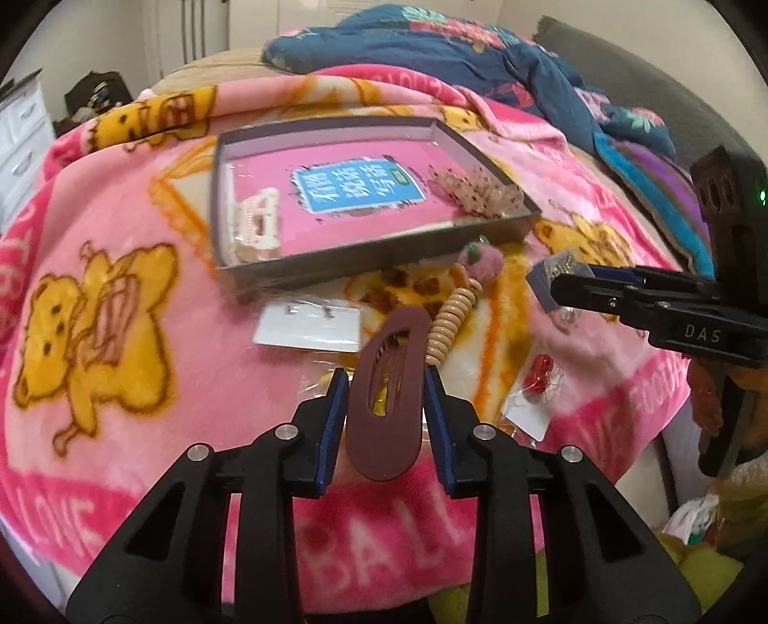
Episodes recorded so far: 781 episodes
The white earring card @ column 307, row 324: how long in cm? 6.6
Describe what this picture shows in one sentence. A black gripper holds a maroon oval hair clip above a pink blanket with yellow bears, where a grey-rimmed tray and small accessories are laid out on a bed.
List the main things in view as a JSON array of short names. ["black gripper", "maroon oval hair clip", "grey-rimmed tray", "pink blanket with yellow bears", "beige spiral hair tie", "white claw clip", "spotted scrunchie", "white card in clear packaging", "small red item in clear packaging", "blue floral quilt", "white drawers"]
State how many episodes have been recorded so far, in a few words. 781 episodes
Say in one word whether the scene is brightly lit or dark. Bright
